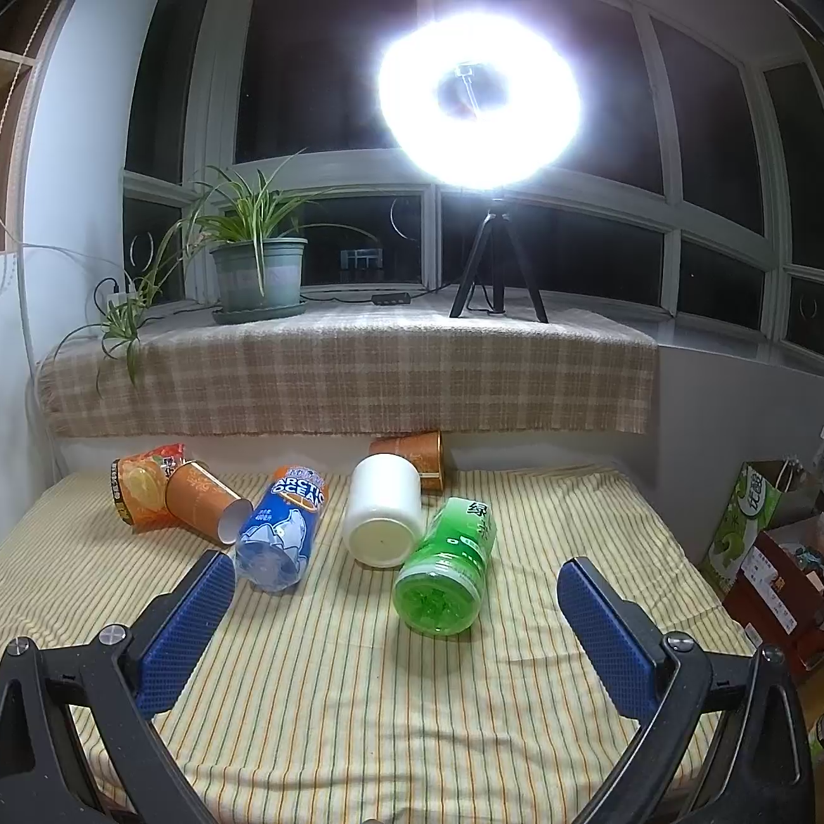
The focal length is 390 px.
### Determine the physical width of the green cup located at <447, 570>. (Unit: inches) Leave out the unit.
2.3

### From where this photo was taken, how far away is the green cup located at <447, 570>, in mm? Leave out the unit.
255

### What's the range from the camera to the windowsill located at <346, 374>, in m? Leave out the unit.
0.448

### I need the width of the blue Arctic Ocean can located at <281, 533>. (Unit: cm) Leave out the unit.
5.7

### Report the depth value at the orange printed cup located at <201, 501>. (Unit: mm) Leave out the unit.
355

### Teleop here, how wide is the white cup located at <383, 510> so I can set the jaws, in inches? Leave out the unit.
2.7

